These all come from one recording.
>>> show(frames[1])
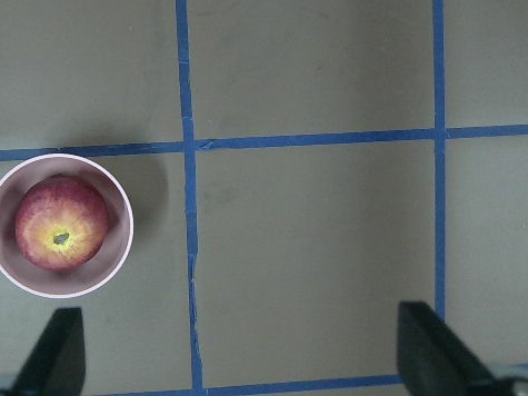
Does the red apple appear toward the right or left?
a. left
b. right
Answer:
a
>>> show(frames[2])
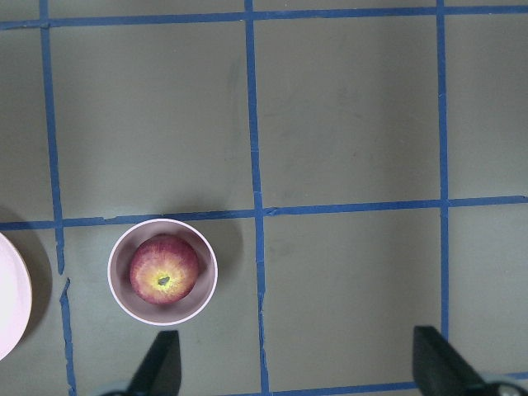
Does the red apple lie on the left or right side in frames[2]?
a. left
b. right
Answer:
a
